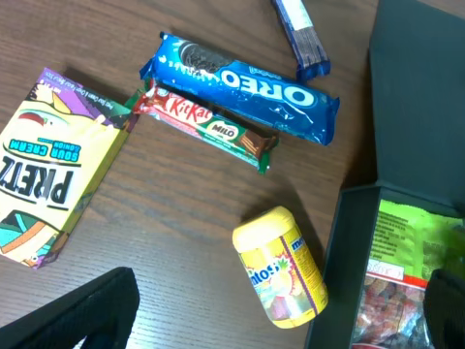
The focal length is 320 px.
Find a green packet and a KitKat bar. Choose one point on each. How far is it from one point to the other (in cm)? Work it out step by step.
Green packet: pixel (423, 242), depth: about 31.7 cm
KitKat bar: pixel (244, 141), depth: about 29.3 cm
Difference in the image plane: about 20.4 cm
Depth difference = 31.7 - 29.3 = 2.4 cm
Total distance = sqrt(difference in the image plane^2 + depth difference^2) = sqrt(20.4^2 + 2.4^2) = 20.5 cm
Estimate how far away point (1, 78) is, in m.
0.280
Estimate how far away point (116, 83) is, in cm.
29.7
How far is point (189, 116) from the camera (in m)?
0.284
